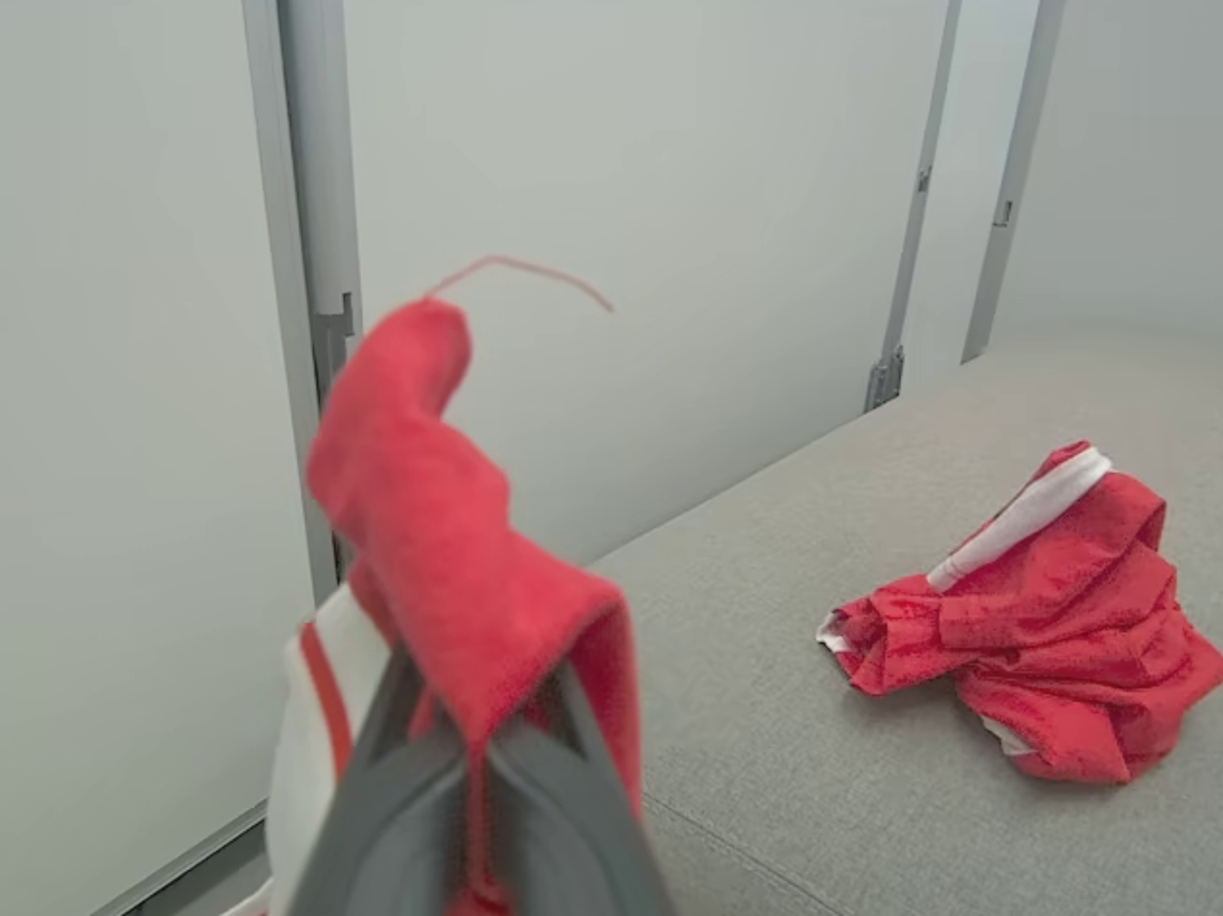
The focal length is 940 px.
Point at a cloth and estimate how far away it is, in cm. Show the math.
Location: (1046, 618)
Edges: (969, 539), (1137, 772)
Size in the image = sqrt((1137 - 969)^2 + (772 - 539)^2) = 287 px
True size: about 13.1 cm
Distance from the camera = focal length * true size / size in the image = 940 * 13.1 / 287 = 42.9 cm
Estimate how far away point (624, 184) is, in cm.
91.9
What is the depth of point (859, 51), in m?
1.17
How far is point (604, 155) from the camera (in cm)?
88.2
